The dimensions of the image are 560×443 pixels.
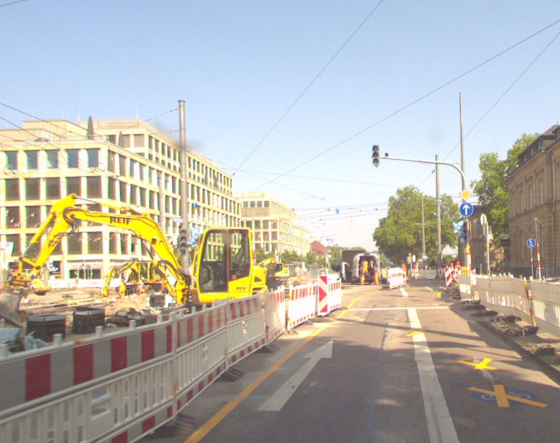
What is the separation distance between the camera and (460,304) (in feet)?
55.0

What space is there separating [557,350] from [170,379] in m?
5.54

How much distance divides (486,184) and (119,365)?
78.4 m

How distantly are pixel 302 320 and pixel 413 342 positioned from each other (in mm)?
4789

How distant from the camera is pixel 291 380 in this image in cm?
653

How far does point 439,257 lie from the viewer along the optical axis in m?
51.5

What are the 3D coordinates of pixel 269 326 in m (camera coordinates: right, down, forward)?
(-0.13, 1.94, 9.43)

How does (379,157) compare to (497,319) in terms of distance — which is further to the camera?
(379,157)

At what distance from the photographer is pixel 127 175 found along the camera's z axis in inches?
3155

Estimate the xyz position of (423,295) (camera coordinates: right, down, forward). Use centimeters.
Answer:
(680, 342, 2239)

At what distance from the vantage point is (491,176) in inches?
2750

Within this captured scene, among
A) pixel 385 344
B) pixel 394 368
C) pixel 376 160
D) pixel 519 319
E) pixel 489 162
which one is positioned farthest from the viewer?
pixel 489 162

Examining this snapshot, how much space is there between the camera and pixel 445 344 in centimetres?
850

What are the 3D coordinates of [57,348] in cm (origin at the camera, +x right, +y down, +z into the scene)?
(-401, 240, 1037)

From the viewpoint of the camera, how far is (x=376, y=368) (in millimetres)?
7070

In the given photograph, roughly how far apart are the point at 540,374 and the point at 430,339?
336 cm

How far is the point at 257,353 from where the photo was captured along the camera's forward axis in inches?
344

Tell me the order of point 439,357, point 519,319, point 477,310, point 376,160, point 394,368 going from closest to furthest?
point 394,368
point 439,357
point 519,319
point 477,310
point 376,160

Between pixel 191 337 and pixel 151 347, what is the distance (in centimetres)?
96

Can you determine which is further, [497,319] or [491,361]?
[497,319]

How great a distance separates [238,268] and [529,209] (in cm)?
3699

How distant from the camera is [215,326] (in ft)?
21.3

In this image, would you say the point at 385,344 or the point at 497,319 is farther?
the point at 497,319
